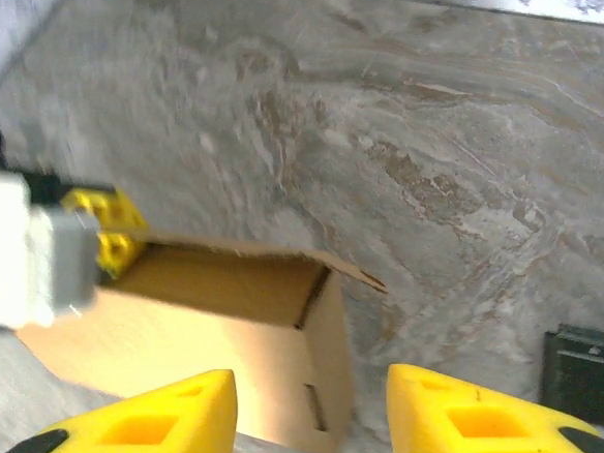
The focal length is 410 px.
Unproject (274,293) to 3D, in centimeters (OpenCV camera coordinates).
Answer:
(-1.4, 3.4, 20.8)

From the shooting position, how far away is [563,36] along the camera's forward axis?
1.291 ft

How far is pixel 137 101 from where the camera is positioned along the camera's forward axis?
54.2 cm

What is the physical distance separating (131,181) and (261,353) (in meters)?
0.351

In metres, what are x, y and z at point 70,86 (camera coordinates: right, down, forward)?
(-0.340, -0.206, 0.598)

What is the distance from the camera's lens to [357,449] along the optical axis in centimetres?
30.9

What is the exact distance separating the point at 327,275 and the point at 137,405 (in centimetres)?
14.8

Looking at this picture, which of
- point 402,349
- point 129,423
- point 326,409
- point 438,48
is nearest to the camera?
point 129,423

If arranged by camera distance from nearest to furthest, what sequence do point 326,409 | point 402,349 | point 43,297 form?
point 43,297
point 326,409
point 402,349

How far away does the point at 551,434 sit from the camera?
0.060m

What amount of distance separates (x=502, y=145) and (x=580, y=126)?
67 mm

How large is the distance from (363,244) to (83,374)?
10.55 inches

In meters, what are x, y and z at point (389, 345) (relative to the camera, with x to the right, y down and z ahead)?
(0.073, 0.099, 0.332)

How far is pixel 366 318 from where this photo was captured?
0.346 metres

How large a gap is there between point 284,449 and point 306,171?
259mm

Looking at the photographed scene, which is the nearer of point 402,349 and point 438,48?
point 402,349

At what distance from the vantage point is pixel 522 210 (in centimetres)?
34.2

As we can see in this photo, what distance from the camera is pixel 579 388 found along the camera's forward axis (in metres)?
0.251

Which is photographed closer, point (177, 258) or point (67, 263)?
point (67, 263)

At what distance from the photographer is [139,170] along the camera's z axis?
49.2 cm

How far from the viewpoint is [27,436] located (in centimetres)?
39.8

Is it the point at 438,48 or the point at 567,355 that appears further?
the point at 438,48

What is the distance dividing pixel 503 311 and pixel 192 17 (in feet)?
1.793
